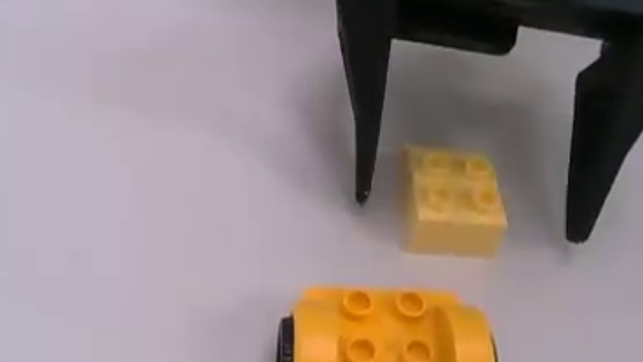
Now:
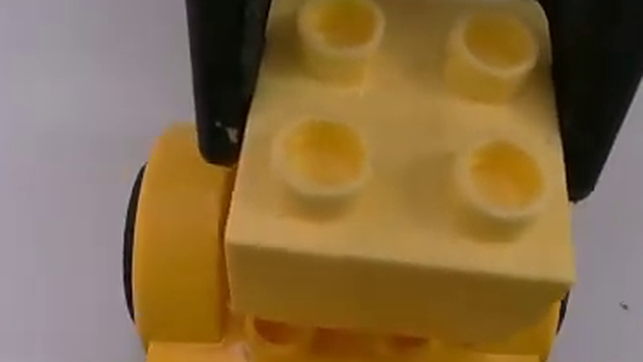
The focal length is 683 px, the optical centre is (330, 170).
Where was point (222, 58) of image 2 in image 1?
moved
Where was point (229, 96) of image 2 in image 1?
moved
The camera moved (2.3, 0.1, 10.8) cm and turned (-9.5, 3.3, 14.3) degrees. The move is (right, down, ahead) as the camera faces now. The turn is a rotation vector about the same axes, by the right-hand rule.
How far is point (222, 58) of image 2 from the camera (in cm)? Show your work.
Same point in image 1: it moved, so can't triangulate
Depth by eye ≈ 6.8 cm
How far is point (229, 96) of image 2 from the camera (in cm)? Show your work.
Same point in image 1: it moved, so can't triangulate
Depth by eye ≈ 7.1 cm
